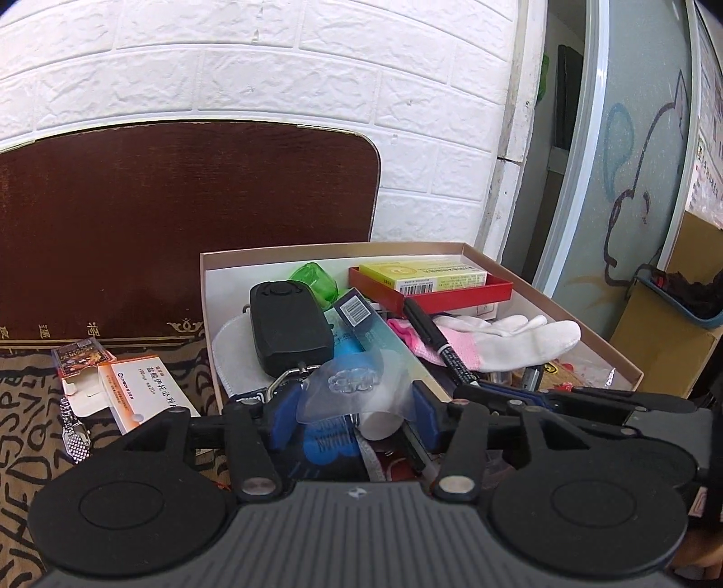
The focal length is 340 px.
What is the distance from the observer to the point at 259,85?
278 mm

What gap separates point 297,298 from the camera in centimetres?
23.5

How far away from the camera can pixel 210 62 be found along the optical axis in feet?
0.80

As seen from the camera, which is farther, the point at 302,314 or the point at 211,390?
the point at 211,390

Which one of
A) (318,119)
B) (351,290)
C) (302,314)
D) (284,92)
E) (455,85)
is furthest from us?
(455,85)

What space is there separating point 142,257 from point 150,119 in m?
0.14

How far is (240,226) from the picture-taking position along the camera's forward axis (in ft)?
1.00

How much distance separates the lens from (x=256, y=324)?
0.21m

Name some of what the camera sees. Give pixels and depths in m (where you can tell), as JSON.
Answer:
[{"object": "red tray", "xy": [457, 292], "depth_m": 0.277}, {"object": "beige cardboard box", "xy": [559, 314]}, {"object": "small card packet", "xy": [82, 355], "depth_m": 0.248}, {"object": "yellow packet", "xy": [425, 274], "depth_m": 0.306}, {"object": "metal watch band", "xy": [75, 434]}, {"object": "green clip", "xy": [314, 278]}]

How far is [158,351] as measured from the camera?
0.31m

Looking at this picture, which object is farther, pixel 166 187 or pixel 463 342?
pixel 166 187

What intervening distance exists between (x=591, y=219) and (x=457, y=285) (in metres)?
0.46

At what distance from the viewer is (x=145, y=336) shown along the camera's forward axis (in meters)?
0.32

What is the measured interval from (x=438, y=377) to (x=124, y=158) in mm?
319

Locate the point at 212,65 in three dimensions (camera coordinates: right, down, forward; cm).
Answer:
(-14.3, -24.0, 24.8)

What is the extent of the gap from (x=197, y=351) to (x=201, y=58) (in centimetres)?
30.3

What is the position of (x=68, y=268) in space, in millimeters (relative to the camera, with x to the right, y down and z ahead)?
(-297, -39, 251)

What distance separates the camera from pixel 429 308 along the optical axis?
26.6 cm
